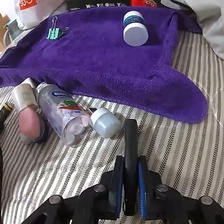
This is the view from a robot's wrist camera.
Q1. Depth to the white cap at (98,114), please. [millimetres]
A1. 130 mm

Q2. So how much further back is the spot at (78,67) than the slim black bar at (130,151), then in millimetres?
A2. 91 mm

Q3. The spot at (55,176) is less than 66 mm from camera, true?
A3. nope

Q4. Checking: how far is the slim black bar at (130,151) from the spot at (112,100) in millimetres?
A4. 65 mm

Q5. How far from the camera would you say the spot at (85,129) is in millimetres?
A5. 151 mm

Q6. For this image, determine the depth of the spot at (201,30). [millimetres]
A6. 200 mm

Q7. ok so the spot at (191,209) and the spot at (112,100), which one is further away from the camera in this shot
A7. the spot at (112,100)

Q8. Distance of the spot at (126,38) from the lens in millimetres?
A8. 191 mm

